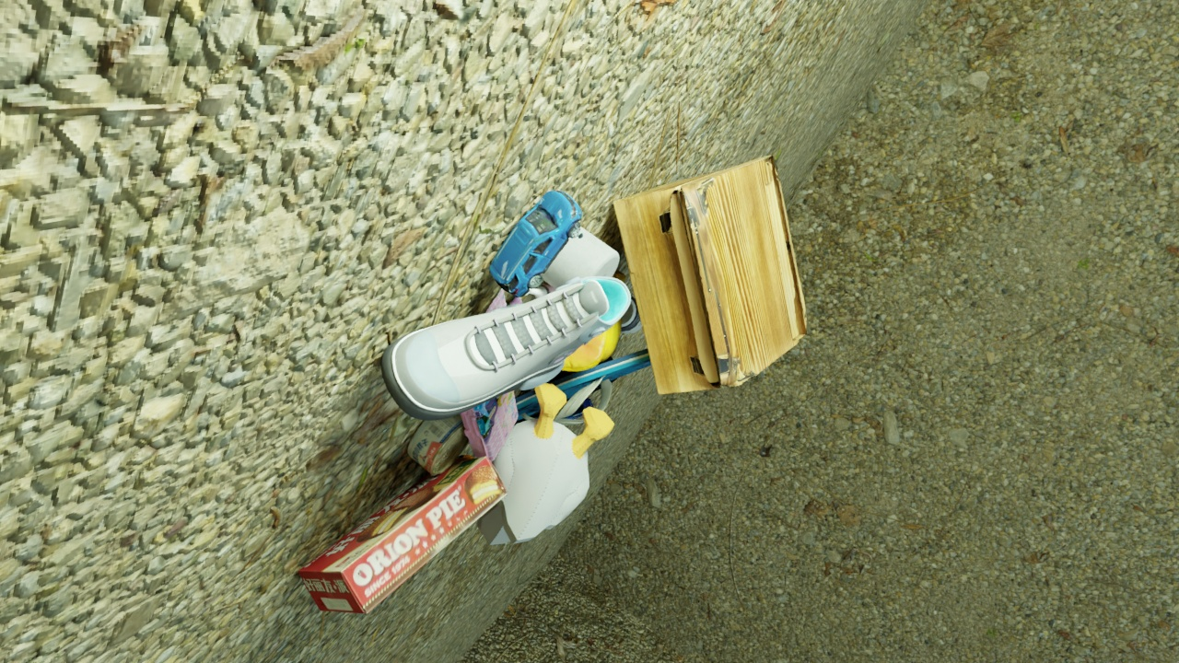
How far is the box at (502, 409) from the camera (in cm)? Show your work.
Edges: (507, 304), (470, 451)
Actual size across the line of sight ≈ 18.5 cm
Apparent size = √((507 - 470)² + (451 - 304)²) = 152 px
Focal length ≈ 850 px
Distance = focal length · actual size / apparent size = 850 · 18.5 / 152 = 103.5 cm
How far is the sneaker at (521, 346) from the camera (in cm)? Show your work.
Edges: (383, 379), (631, 303)
Actual size across the line of sight ≈ 25.2 cm
Apparent size = √((631 - 383)² + (379 - 303)²) = 259 px
Distance = focal length · actual size / apparent size = 850 · 25.2 / 259 = 82.7 cm
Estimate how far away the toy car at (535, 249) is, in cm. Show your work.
Edges: (569, 195), (501, 287)
Actual size across the line of sight ≈ 11.7 cm
Apparent size = √((569 - 501)² + (287 - 195)²) = 114 px
Distance = focal length · actual size / apparent size = 850 · 11.7 / 114 = 87.2 cm
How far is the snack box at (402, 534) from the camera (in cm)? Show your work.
Edges: (316, 605), (493, 467)
Actual size across the line of sight ≈ 27.0 cm
Apparent size = √((493 - 316)² + (605 - 467)²) = 224 px
Distance = focal length · actual size / apparent size = 850 · 27.0 / 224 = 102.5 cm
